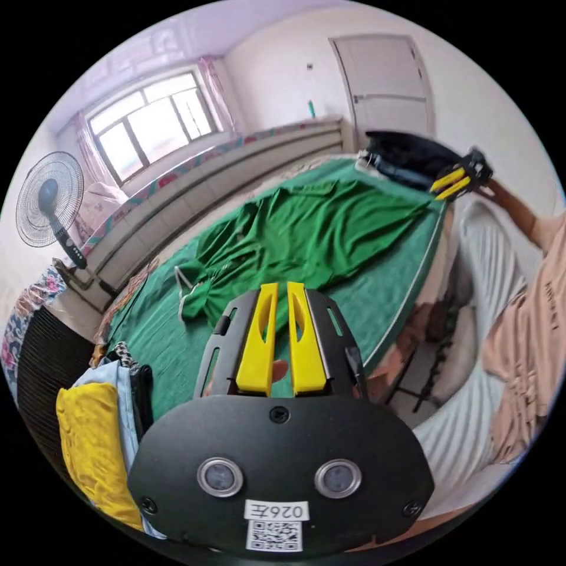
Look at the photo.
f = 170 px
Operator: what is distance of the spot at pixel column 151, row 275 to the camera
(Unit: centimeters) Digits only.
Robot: 64.4
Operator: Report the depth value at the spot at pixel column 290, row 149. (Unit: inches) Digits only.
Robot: 60.4
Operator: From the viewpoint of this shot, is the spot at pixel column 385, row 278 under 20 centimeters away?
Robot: No
